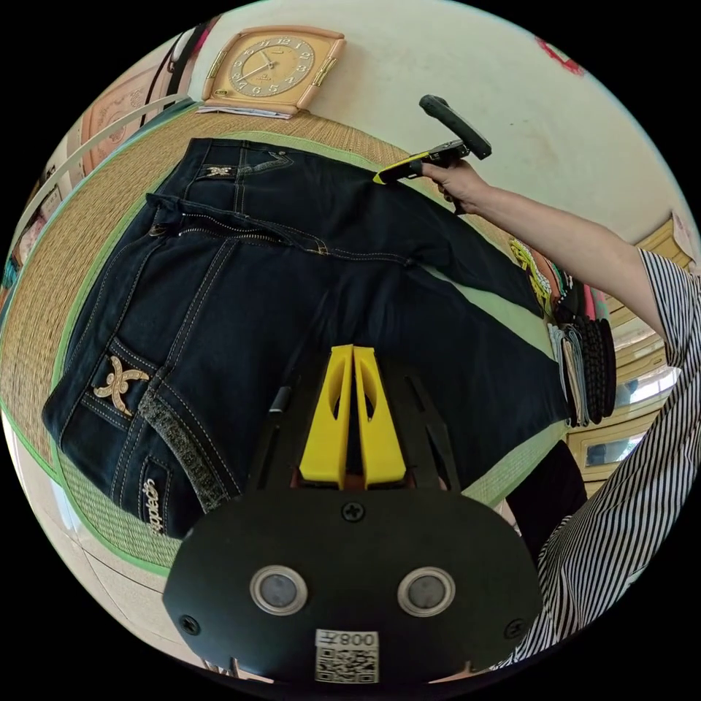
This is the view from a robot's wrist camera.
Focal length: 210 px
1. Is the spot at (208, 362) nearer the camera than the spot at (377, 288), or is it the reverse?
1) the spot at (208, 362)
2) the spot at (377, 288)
1
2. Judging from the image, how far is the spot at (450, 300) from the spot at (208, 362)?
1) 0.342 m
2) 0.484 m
1
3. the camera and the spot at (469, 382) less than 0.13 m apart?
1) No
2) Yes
1
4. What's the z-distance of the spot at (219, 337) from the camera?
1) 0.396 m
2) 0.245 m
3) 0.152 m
3
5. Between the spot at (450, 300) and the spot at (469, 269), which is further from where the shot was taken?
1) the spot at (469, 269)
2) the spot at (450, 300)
1
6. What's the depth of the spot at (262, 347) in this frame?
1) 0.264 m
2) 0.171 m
2
